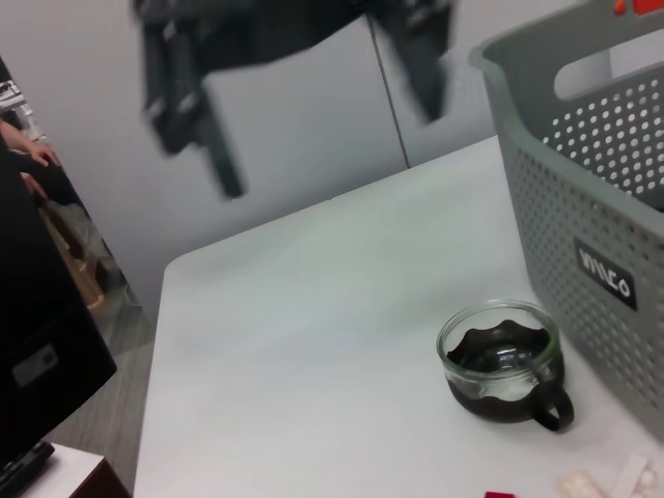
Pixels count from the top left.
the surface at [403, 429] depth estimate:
42.0cm
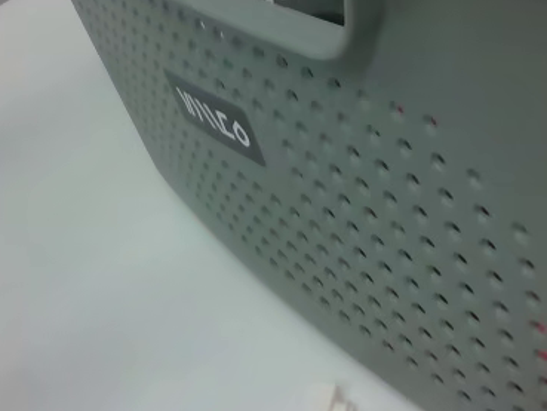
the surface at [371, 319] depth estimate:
27.2cm
